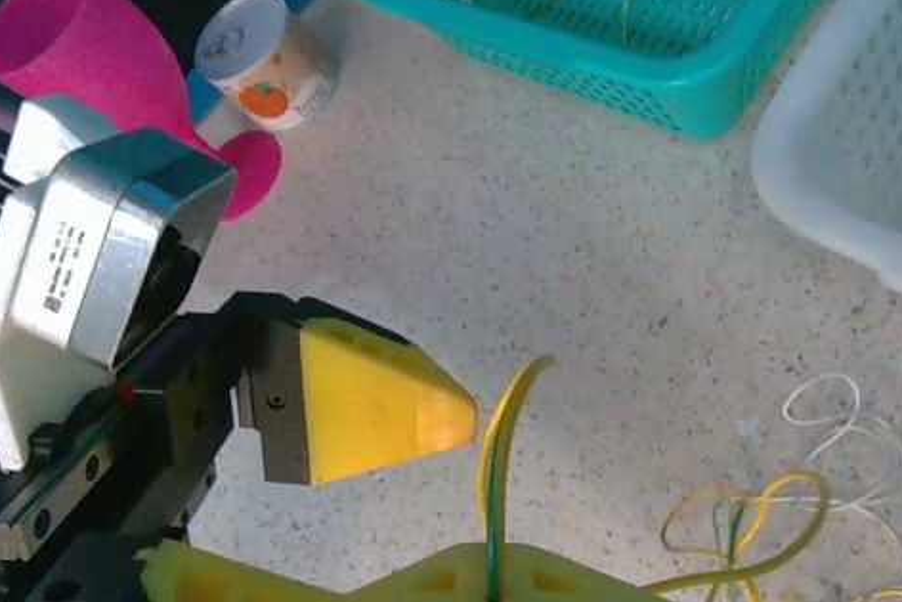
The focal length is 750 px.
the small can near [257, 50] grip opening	93 millimetres
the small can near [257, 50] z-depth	480 millimetres
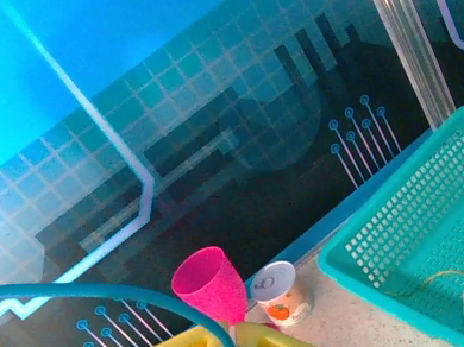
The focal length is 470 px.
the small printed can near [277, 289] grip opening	66 millimetres
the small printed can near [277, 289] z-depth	658 millimetres
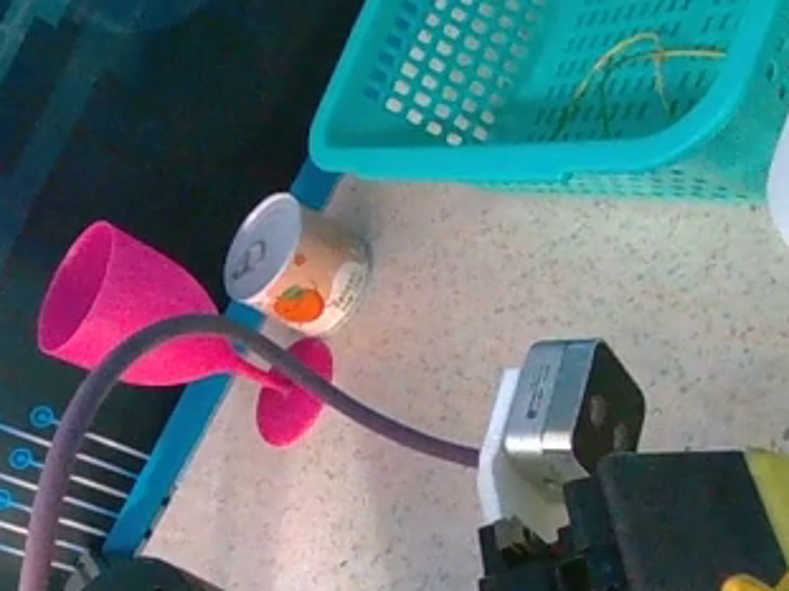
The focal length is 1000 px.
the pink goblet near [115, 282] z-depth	538 millimetres
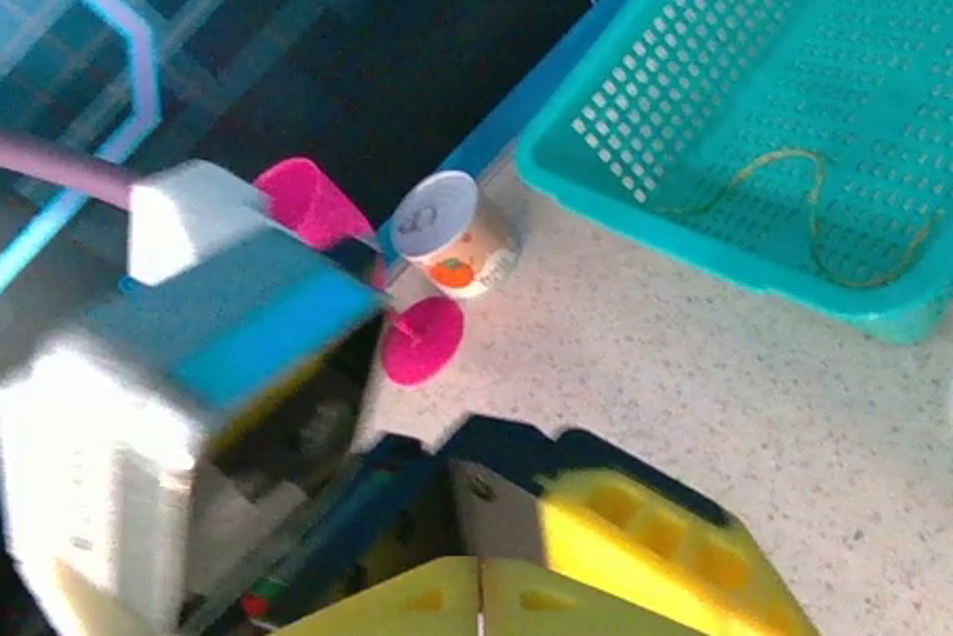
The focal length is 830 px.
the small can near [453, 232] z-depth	567 millimetres
